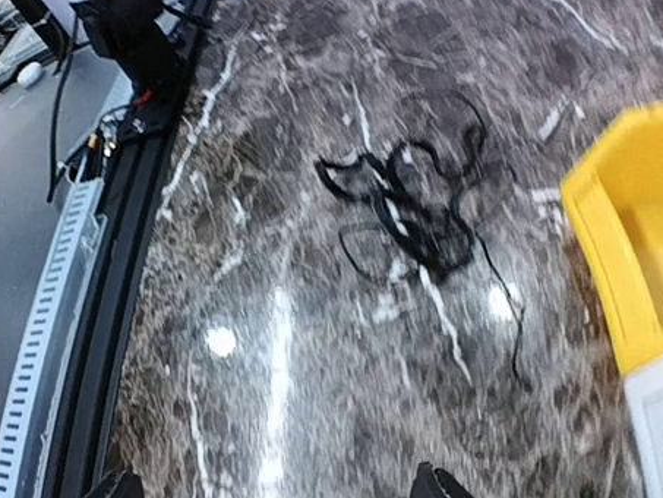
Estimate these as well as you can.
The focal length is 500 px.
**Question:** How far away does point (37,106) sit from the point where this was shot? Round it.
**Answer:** About 63 cm

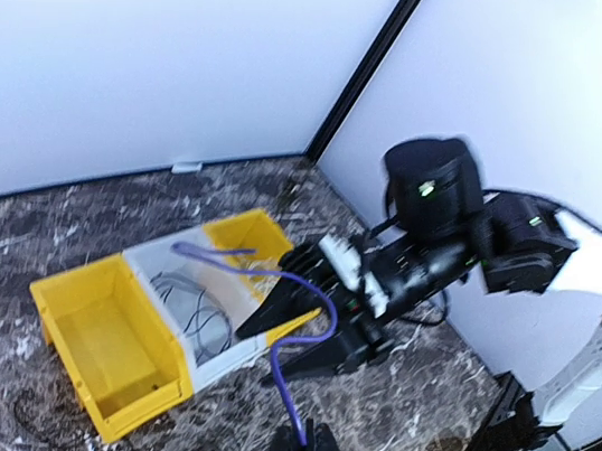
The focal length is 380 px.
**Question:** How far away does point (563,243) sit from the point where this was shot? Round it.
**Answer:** About 26 cm

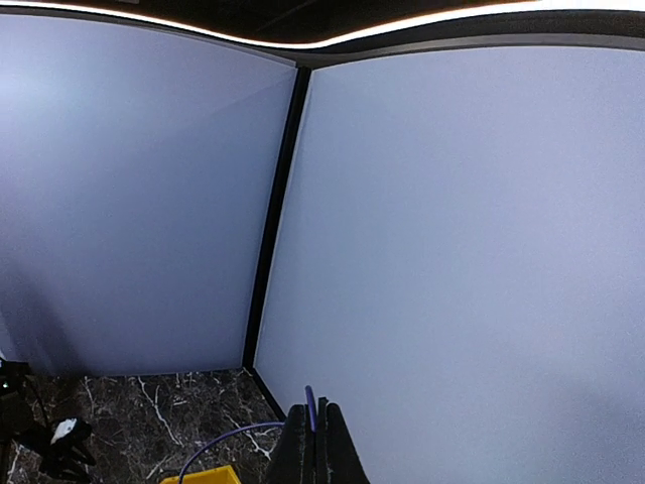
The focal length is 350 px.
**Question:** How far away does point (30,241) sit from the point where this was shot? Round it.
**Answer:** About 66 cm

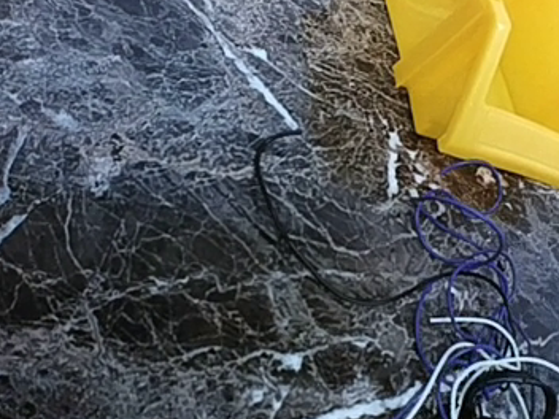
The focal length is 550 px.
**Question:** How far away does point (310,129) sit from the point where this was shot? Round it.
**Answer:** About 24 cm

